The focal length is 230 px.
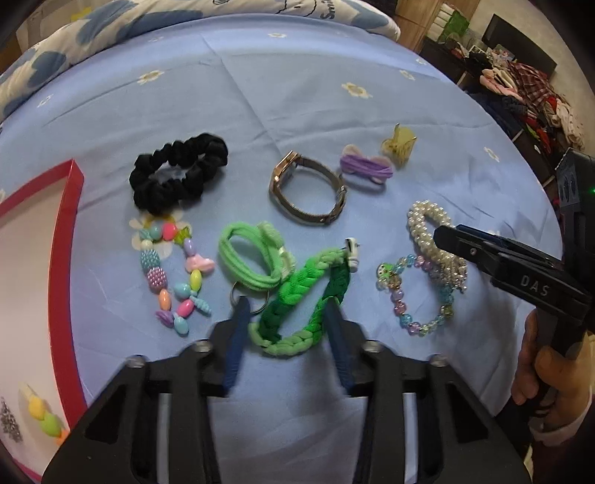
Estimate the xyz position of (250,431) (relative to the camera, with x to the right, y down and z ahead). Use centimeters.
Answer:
(-2.0, 10.4, 9.6)

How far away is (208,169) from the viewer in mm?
155

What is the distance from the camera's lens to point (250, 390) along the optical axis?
109 millimetres

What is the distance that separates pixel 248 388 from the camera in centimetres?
10.9

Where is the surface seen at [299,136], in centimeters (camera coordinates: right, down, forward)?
(1.3, -10.9, 21.1)

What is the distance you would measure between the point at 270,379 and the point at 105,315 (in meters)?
0.12

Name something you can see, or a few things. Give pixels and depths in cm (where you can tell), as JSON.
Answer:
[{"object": "red-rimmed box", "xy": [71, 230]}, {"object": "green braided keychain", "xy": [297, 298], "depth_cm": 12.1}, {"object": "cluttered shelf", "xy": [520, 89]}, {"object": "clear bead bracelet", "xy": [416, 294]}]

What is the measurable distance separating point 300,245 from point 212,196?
76 mm

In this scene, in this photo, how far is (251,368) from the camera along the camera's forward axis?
11.6cm

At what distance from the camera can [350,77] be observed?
312 mm

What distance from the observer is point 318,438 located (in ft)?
0.32

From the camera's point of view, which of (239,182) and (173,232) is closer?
(173,232)

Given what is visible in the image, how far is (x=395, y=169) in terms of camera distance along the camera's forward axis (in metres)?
0.21

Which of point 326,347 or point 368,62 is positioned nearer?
point 326,347

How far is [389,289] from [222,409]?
0.13 metres

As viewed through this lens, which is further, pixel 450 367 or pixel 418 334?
pixel 418 334

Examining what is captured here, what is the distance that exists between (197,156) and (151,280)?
4.13 inches

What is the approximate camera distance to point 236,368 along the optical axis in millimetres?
75
